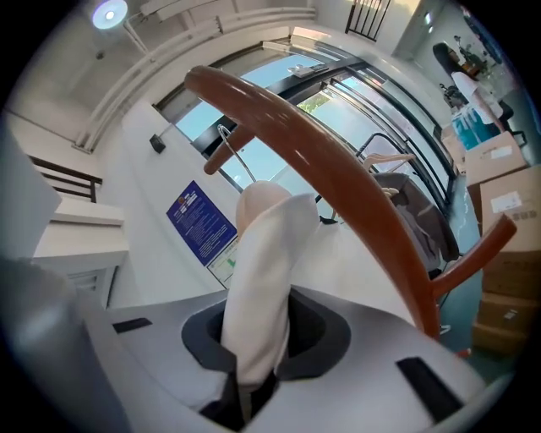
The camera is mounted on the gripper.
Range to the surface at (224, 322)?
About 6.5 centimetres.
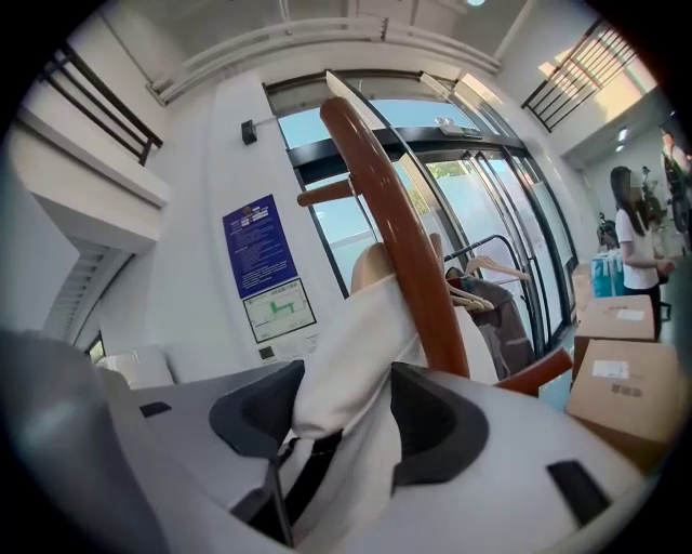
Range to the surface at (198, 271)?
About 69.0 centimetres.
